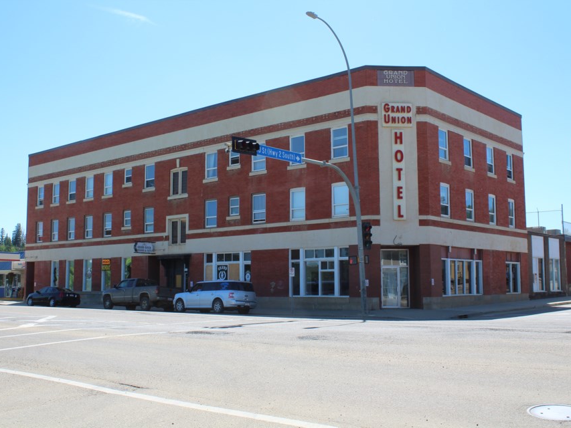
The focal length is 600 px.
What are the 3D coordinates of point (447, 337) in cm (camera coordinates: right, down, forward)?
(383, 292, 1418)

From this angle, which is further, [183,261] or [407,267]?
[183,261]

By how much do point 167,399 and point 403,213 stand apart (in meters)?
23.2

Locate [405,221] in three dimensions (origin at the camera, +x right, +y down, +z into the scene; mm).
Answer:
(6070, 354, 30142)

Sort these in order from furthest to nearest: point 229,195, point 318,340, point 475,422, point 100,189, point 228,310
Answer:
point 100,189, point 229,195, point 228,310, point 318,340, point 475,422

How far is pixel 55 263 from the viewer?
158ft

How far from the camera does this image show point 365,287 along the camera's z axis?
26.6 m

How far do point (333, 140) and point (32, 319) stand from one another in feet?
56.8

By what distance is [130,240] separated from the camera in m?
42.0

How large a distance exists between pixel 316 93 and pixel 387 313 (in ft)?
42.5

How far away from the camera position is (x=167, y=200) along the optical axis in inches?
1568

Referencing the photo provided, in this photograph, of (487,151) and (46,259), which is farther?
(46,259)

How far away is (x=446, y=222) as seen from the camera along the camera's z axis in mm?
31763

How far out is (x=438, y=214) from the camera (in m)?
31.2

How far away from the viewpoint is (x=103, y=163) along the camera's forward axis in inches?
1760

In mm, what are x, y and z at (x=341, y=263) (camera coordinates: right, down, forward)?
(2929, 2599, 31118)

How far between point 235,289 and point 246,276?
19.5 feet

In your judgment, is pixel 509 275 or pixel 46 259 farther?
pixel 46 259

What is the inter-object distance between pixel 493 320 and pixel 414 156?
11.7m

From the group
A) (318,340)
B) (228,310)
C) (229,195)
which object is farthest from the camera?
(229,195)

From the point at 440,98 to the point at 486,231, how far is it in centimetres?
870

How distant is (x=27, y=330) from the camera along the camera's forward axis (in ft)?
62.2

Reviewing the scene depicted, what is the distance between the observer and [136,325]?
2020 centimetres
